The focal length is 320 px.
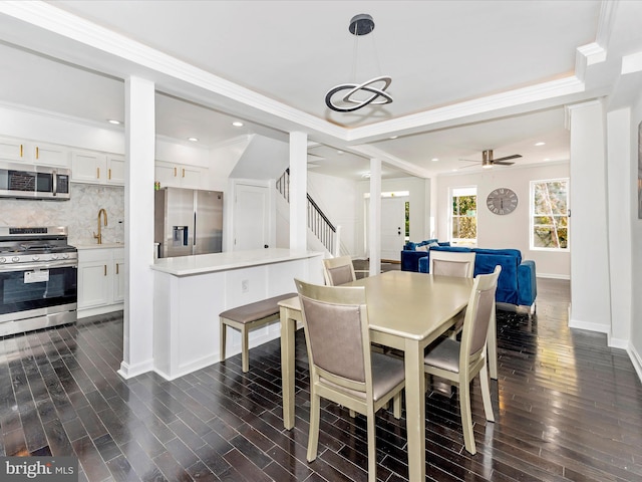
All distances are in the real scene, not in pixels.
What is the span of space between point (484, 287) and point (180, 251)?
4.36 m

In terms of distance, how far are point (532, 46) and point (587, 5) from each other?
49cm

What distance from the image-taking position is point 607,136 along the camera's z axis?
3293mm

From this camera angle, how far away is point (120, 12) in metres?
2.16

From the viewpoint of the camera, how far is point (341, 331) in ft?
5.08

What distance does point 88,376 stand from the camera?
2666 millimetres

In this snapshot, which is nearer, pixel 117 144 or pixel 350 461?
pixel 350 461

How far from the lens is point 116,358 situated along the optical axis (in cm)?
299

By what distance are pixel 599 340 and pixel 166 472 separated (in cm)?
417

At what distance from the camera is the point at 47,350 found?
316cm

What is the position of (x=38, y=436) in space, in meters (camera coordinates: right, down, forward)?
(-1.70, 1.17, 1.91)

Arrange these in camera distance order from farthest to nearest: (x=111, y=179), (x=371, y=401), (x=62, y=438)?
(x=111, y=179) > (x=62, y=438) > (x=371, y=401)

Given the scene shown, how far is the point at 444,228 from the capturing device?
881cm

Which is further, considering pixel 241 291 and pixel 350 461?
pixel 241 291

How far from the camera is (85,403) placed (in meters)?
2.28

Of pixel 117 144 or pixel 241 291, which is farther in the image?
pixel 117 144

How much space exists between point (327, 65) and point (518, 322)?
3.80 m

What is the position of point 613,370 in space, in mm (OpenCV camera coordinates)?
(2537, 1118, 2762)

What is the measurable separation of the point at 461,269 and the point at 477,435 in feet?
5.18

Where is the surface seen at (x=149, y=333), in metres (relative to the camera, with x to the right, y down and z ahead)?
(-1.52, 0.83, 2.84)

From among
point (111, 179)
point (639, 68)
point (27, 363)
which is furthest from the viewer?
point (111, 179)

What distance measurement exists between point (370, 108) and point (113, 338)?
4.01m

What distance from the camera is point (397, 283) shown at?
8.93 ft
